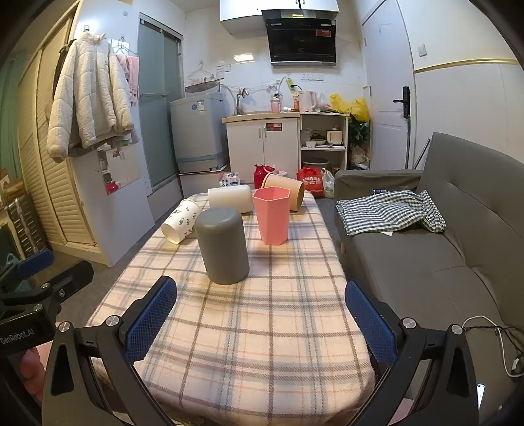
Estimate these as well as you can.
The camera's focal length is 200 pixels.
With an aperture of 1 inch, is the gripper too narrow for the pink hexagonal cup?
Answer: yes
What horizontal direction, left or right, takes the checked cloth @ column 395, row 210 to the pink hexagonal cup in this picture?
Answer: left
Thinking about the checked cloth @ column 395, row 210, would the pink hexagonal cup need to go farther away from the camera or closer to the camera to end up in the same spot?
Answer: farther
